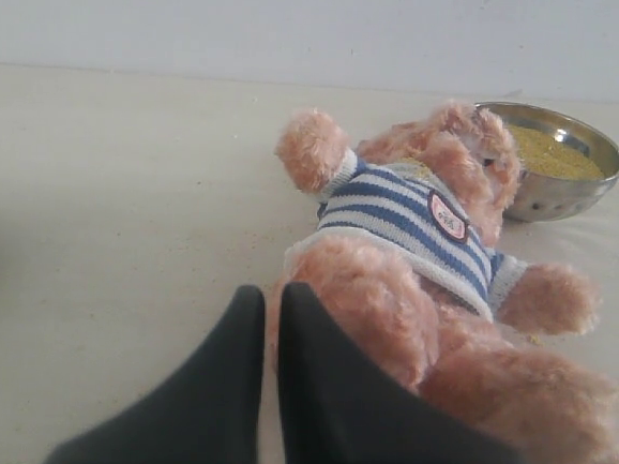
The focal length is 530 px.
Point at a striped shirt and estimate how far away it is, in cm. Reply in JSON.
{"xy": [396, 205], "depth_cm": 30.1}
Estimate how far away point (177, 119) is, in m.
0.579
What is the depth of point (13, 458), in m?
0.264
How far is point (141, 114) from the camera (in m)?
0.583
